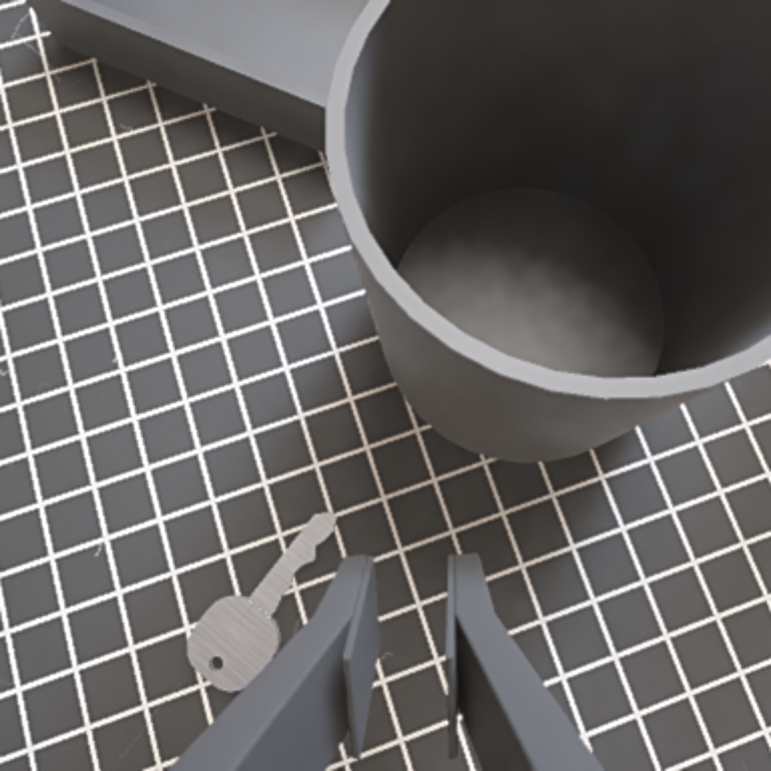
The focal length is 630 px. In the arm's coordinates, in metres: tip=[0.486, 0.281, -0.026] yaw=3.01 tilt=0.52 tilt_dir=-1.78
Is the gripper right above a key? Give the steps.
Key: pixel (251, 617)
Going straight down, the gripper lands at: (422, 571)
Error right in the image ≈ -0.048 m
Error up in the image ≈ -0.011 m
Image right, in the arm's axes = (cos(yaw), sin(yaw)) = (cos(3.01), sin(3.01)) = (-0.991, 0.131)
Image up, in the arm's axes = (-sin(yaw), cos(yaw)) = (-0.131, -0.991)
Move = error right × image right + error up × image up = -0.048 × (-0.991, 0.131) + (-0.011) × (-0.131, -0.991) = (0.049, 0.005) m
Goal = tip + move = (0.486, 0.281) + (0.049, 0.005) = (0.535, 0.286) m
Length of the move = √(0.049² + 0.005²) = 0.049 m
Lined up (within 0.02 m)? 0.049 ≥ 0.02, so no
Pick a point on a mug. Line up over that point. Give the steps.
Mug: pixel (597, 201)
Going straight down, the gripper lands at: (422, 571)
Error right in the image ≈ 0.057 m
Error up in the image ≈ 0.112 m
Image right, in the arm's axes = (cos(yaw), sin(yaw)) = (cos(3.01), sin(3.01)) = (-0.991, 0.131)
Image up, in the arm's axes = (-sin(yaw), cos(yaw)) = (-0.131, -0.991)
Move = error right × image right + error up × image up = 0.057 × (-0.991, 0.131) + 0.112 × (-0.131, -0.991) = (-0.071, -0.104) m
Goal = tip + move = (0.486, 0.281) + (-0.071, -0.104) = (0.415, 0.177) m
Length of the move = √((-0.071)² + (-0.104)²) = 0.126 m
Lined up before the move (within 0.02 m)? 0.126 ≥ 0.02, so no
